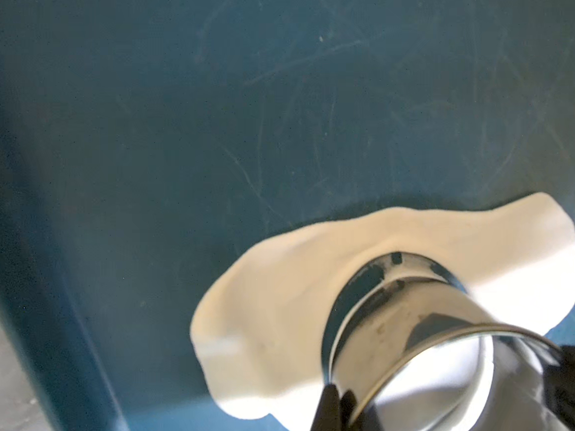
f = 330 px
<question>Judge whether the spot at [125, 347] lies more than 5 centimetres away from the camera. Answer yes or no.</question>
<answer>yes</answer>
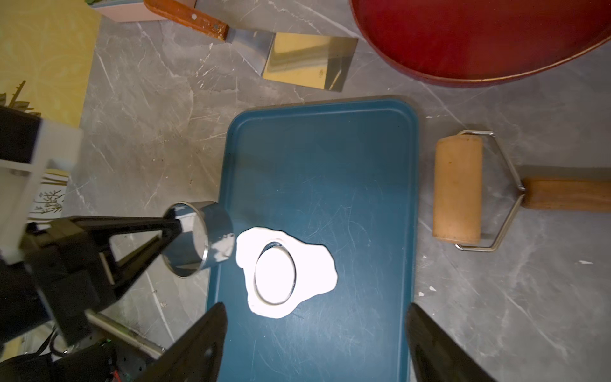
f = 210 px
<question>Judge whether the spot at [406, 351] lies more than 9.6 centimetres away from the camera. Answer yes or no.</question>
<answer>yes</answer>
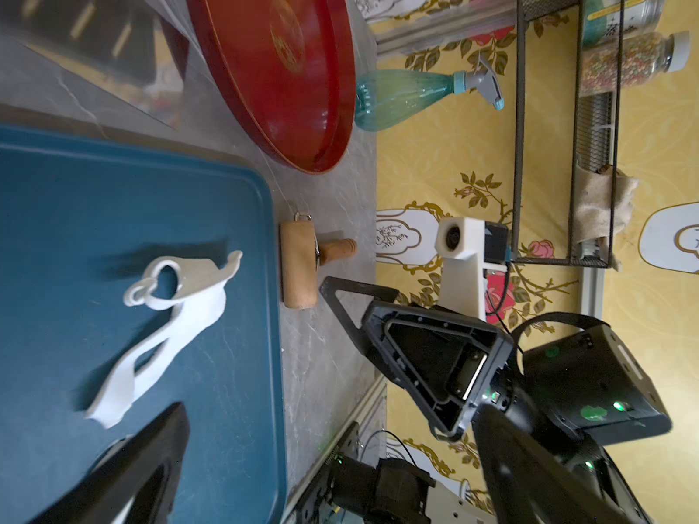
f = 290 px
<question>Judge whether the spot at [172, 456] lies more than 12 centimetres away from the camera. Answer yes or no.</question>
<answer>no</answer>
